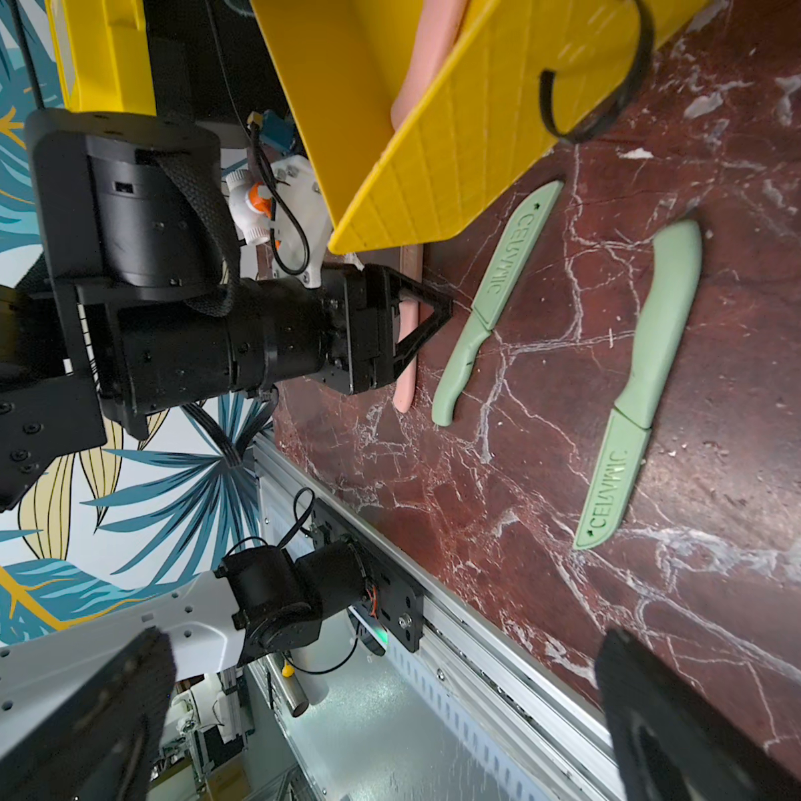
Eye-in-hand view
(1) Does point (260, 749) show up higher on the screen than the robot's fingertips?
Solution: No.
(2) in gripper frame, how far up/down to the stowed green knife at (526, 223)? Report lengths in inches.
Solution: You'd move 2 in up.
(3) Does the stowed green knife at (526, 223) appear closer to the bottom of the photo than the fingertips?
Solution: No.
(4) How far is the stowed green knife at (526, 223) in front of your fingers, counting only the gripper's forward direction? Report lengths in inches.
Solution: Around 8 in forward.
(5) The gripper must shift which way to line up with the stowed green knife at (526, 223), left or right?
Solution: That's right.
